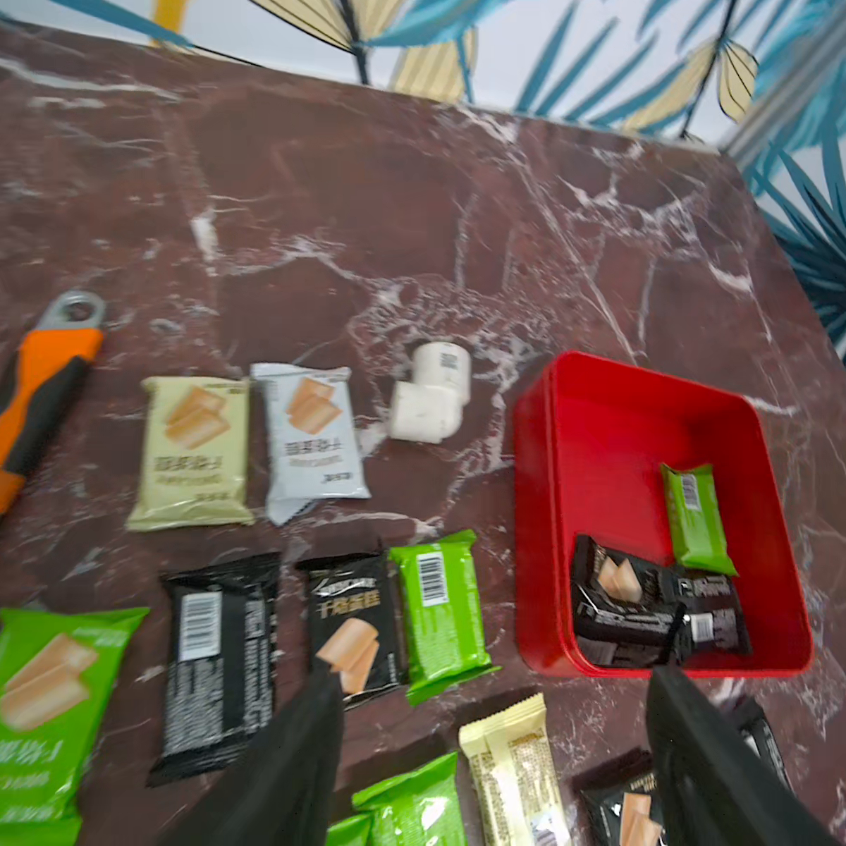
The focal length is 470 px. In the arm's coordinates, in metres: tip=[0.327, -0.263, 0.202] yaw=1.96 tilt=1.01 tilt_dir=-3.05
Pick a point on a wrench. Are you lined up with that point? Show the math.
Wrench: pixel (20, 409)
Where the gripper would land if it went straight down: (343, 684)
Error right in the image ≈ -0.166 m
Error up in the image ≈ 0.109 m
Image right, in the arm's axes = (cos(yaw), sin(yaw)) = (cos(1.96), sin(1.96)) = (-0.379, 0.925)
Image up, in the arm's axes = (-sin(yaw), cos(yaw)) = (-0.925, -0.379)
Move = error right · image right + error up · image up = -0.166 · (-0.379, 0.925) + 0.109 · (-0.925, -0.379) = (-0.038, -0.195) m
New position = tip + move = (0.327, -0.263) + (-0.038, -0.195) = (0.289, -0.458) m
Length of the move = √((-0.038)² + (-0.195)²) = 0.199 m
Lined up (within 0.02 m)? 0.199 ≥ 0.02, so no
